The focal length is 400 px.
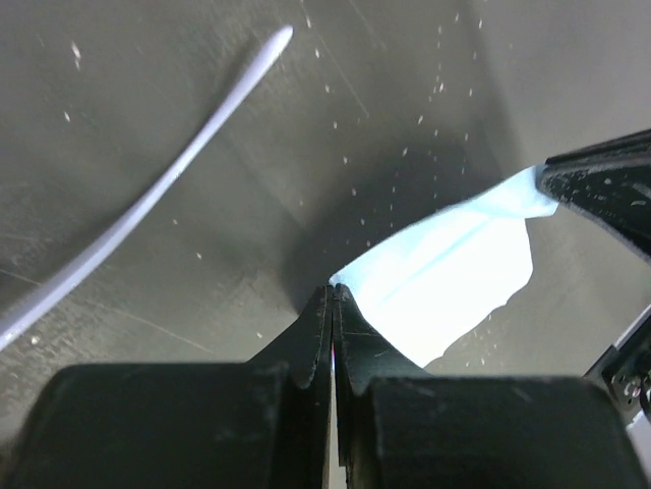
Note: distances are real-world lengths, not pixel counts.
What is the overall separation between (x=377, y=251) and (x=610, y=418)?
159 millimetres

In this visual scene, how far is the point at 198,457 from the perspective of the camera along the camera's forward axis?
3.0 cm

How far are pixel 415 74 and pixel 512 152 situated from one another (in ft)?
0.252

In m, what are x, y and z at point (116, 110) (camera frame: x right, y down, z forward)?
(-0.071, -0.045, 0.131)

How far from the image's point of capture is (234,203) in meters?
0.158

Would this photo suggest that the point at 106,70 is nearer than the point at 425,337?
Yes

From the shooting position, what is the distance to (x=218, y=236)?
0.523ft

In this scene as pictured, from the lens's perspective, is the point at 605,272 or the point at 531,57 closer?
the point at 531,57

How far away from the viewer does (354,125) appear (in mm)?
169

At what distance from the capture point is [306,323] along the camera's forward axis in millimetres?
104

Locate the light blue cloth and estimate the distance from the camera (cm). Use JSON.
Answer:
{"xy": [448, 275], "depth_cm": 22.1}

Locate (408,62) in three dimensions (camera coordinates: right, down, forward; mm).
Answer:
(33, -79, 170)

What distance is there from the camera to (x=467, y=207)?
205 millimetres

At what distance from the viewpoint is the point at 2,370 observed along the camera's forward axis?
141 mm

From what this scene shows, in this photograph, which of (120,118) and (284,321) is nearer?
(120,118)

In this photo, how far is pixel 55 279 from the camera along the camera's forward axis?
0.139 meters

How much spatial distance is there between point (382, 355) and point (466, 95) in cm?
15.1

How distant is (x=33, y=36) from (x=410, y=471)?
15.0 centimetres
